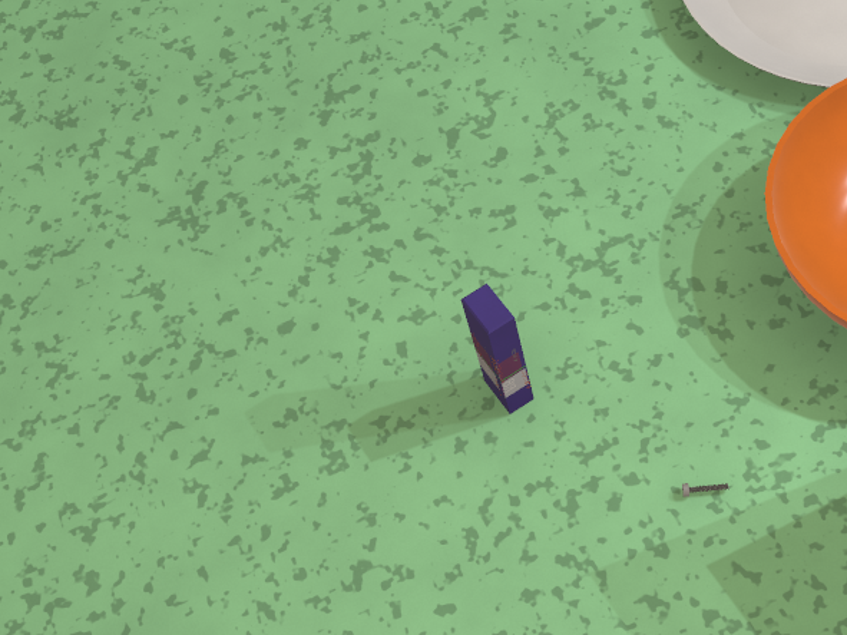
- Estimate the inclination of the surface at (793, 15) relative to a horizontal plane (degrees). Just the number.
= 0
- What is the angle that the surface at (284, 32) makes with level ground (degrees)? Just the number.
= 0
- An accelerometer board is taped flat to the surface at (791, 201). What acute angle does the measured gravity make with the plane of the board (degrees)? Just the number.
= 37
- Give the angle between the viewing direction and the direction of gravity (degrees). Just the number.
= 33
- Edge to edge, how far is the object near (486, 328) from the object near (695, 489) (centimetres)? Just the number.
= 7.8
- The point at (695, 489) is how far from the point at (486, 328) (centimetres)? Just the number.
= 11.4
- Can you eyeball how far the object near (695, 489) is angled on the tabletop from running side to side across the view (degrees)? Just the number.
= 1
